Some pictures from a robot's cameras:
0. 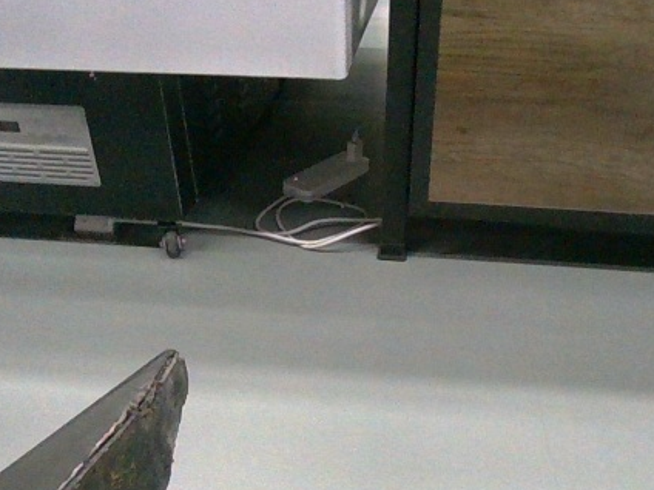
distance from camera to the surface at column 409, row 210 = 100.5 centimetres
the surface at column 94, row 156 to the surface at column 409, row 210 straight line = 53.2 centimetres
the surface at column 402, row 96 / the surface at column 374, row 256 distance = 32.5 centimetres
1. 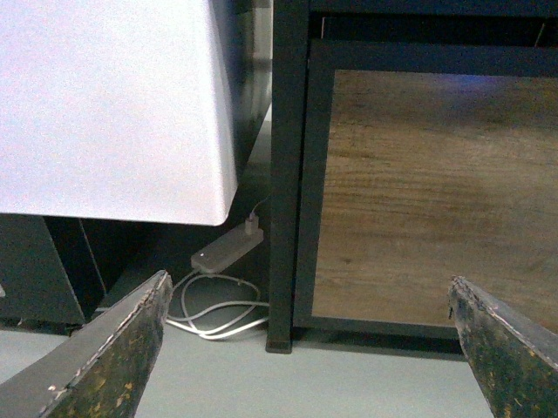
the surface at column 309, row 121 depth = 40.4 centimetres
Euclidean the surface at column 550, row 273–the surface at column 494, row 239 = 11.1 centimetres
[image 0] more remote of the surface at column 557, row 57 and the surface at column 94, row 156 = the surface at column 94, row 156
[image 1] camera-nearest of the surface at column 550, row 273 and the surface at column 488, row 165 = the surface at column 488, row 165
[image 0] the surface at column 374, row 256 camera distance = 111.6 centimetres
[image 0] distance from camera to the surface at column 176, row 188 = 107.4 centimetres
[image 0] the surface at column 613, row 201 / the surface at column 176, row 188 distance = 72.5 centimetres
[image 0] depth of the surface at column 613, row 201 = 95.2 centimetres
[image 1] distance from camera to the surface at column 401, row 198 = 44.9 centimetres
